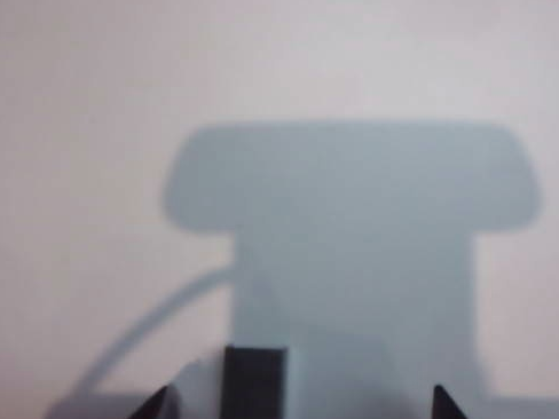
If I'm the end effector, what's the offset to the bar at (252, 409) from my fingertips? Roughly is fine. Write numbers in words.
Answer: Left by one centimetre, down by one centimetre, forward by zero centimetres.
